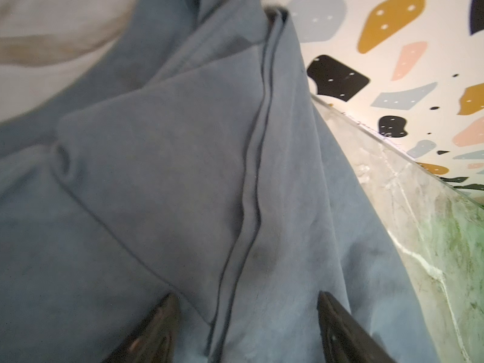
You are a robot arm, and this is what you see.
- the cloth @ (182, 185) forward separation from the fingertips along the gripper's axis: 30 mm.
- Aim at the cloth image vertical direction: Up.
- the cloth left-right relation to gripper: Left.
